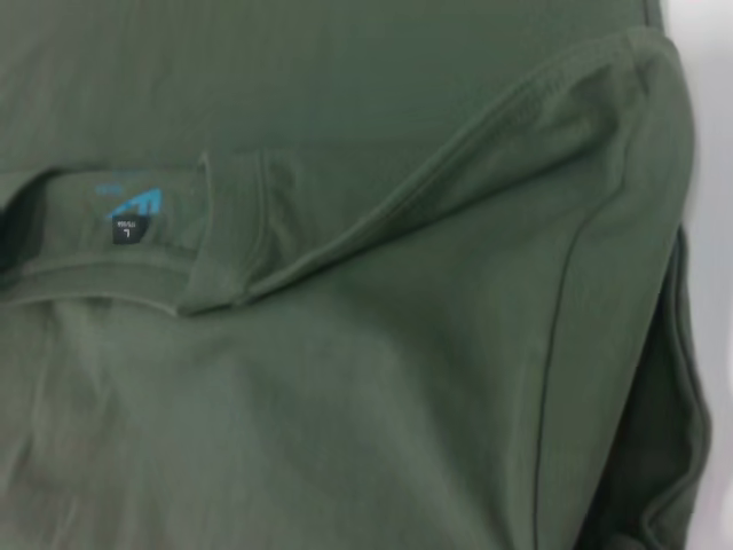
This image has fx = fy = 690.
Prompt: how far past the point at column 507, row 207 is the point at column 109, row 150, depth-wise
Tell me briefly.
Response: Estimated 113mm.

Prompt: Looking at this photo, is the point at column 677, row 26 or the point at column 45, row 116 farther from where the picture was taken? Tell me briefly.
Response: Looks like the point at column 45, row 116.

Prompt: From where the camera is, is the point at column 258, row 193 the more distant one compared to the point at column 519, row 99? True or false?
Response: True

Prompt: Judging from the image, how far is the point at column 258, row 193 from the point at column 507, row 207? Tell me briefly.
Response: I'd say 114mm.

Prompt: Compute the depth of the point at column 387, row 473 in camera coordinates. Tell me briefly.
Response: It's roughly 239mm from the lens.

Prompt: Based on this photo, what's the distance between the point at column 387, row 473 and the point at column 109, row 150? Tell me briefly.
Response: About 235mm.

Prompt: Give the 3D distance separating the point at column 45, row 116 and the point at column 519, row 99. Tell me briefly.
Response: That's roughly 287mm.

